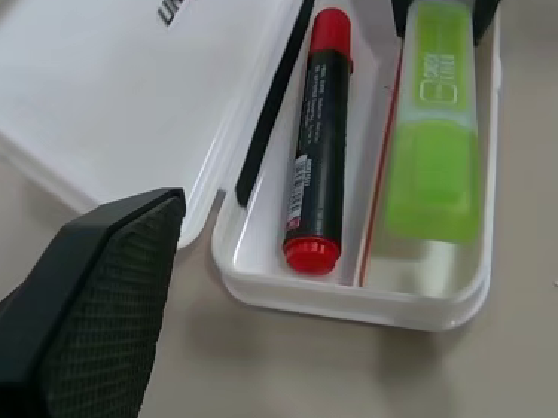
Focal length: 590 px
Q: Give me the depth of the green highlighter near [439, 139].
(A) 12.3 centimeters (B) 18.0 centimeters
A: B
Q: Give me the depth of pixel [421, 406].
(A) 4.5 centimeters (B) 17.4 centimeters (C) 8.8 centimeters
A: B
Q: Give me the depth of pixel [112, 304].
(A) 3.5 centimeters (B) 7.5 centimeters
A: B
